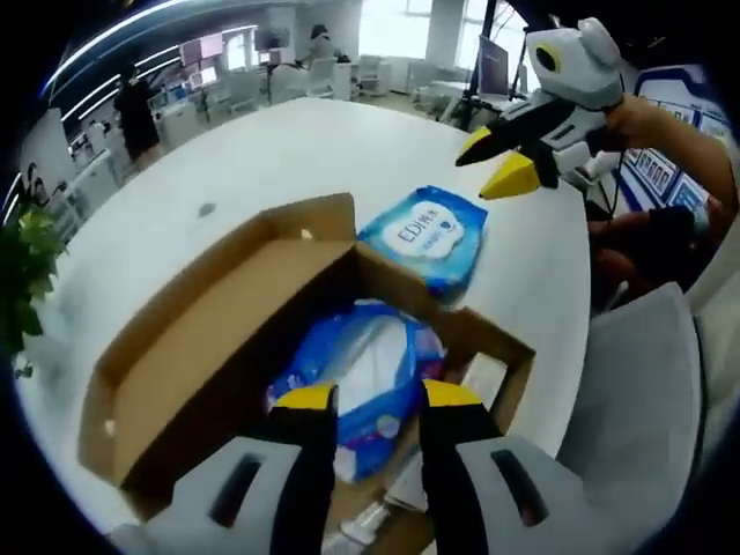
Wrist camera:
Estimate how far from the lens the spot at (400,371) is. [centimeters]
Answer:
15.0 centimeters
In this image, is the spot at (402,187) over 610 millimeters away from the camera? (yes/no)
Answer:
no
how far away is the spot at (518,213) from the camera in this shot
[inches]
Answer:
15.0 inches
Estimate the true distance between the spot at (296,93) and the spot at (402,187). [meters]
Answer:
2.755 meters
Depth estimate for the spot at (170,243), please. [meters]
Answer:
0.287 meters
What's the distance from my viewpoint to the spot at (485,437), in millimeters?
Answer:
63 millimeters
